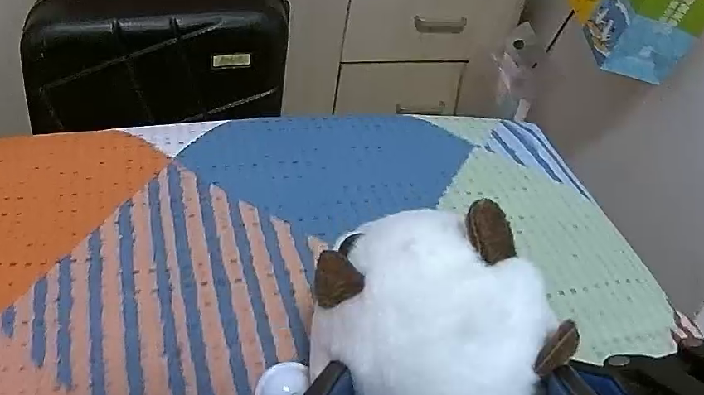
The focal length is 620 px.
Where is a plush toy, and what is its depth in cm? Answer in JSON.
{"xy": [439, 336], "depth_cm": 15.0}
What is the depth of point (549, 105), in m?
1.068
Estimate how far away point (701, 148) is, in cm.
74.3
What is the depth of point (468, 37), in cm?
110.6
